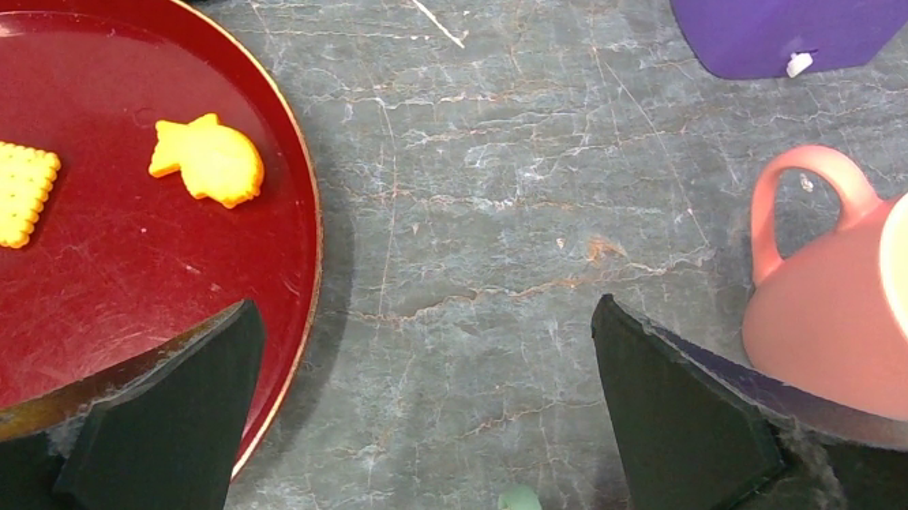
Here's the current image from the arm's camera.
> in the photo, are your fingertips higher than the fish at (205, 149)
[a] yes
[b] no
[b]
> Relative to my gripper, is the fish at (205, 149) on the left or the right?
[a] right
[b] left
[b]
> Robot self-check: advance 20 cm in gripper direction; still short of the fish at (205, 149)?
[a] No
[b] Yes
[a]
